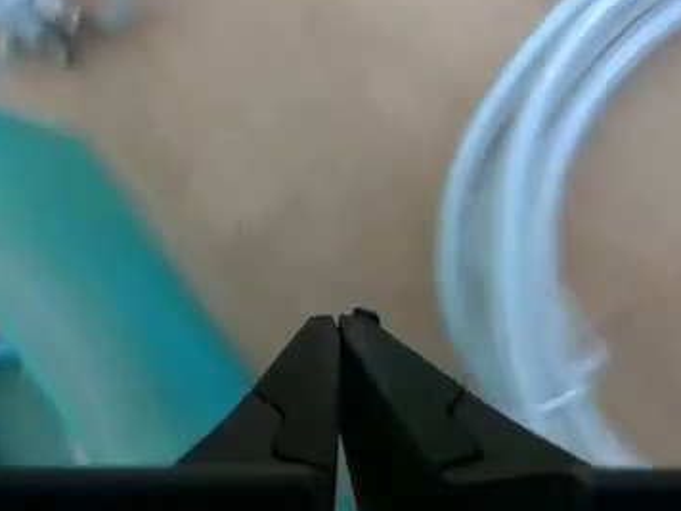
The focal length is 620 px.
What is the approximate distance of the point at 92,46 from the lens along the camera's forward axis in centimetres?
15.1

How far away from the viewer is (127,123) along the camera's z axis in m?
0.152

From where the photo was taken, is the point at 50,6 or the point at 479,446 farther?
the point at 50,6

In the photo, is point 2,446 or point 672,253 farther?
point 2,446

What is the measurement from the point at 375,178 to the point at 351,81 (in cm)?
2.2

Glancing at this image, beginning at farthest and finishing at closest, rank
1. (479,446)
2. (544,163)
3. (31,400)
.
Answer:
(31,400) > (544,163) > (479,446)

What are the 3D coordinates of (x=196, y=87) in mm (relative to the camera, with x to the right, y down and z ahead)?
(-35, -41, 146)

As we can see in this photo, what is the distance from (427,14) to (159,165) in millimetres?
73

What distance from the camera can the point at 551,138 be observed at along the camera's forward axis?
11.8 cm

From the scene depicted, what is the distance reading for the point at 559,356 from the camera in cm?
12.6

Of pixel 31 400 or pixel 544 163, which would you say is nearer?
pixel 544 163

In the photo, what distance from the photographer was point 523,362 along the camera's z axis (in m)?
0.125

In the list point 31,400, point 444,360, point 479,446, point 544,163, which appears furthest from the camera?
point 31,400

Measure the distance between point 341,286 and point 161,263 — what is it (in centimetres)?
4.6

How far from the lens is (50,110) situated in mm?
157

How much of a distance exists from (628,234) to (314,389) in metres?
0.084

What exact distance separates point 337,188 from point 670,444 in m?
0.086

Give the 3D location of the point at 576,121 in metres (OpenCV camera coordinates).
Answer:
(0.042, -0.024, 0.116)

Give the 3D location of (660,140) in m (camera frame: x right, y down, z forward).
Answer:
(0.061, -0.022, 0.126)

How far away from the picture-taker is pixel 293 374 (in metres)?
0.079

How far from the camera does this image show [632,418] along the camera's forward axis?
0.135 metres

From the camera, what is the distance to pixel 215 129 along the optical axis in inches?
5.77
